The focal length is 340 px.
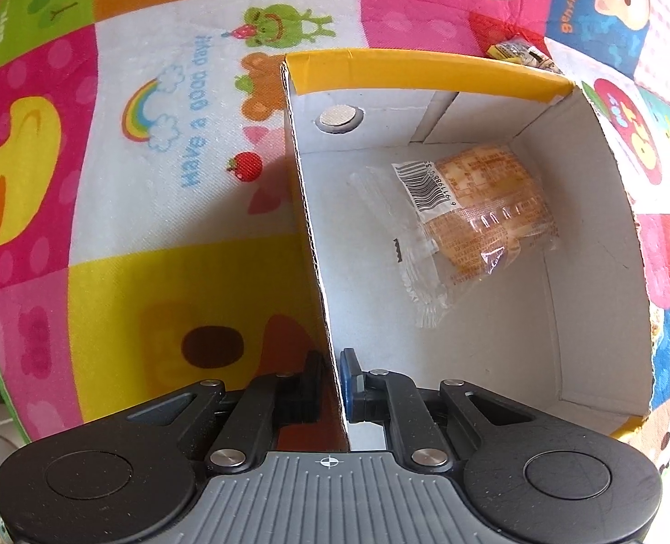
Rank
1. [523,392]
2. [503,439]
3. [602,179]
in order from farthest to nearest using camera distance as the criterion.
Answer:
1. [523,392]
2. [602,179]
3. [503,439]

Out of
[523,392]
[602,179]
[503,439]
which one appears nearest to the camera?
[503,439]

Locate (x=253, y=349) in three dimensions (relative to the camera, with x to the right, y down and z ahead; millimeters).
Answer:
(-40, 38, 163)

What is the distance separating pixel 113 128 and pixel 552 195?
27.0 centimetres

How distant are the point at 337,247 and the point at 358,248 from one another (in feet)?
0.035

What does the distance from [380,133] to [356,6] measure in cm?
13.8

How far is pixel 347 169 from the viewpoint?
17.4 centimetres

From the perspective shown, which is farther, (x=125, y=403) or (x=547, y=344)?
(x=547, y=344)

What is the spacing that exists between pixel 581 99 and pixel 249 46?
206 mm

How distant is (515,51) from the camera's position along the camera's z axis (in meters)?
0.205

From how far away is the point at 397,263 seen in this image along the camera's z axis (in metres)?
0.173

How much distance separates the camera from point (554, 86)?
12.4 cm

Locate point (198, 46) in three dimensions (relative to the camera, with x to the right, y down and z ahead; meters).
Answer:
(-0.094, -0.158, 0.186)

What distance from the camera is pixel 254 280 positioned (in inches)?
6.63

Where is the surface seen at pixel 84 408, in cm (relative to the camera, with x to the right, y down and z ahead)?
(-14.0, 7.6, 14.2)

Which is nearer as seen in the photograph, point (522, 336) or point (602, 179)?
point (602, 179)

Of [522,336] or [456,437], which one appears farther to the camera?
[522,336]

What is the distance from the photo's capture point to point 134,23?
0.164 metres

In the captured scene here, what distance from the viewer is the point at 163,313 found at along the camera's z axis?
0.159 m

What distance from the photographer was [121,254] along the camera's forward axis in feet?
0.524

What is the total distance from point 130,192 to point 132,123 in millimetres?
51

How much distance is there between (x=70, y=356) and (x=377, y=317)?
0.570ft

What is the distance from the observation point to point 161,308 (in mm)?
159
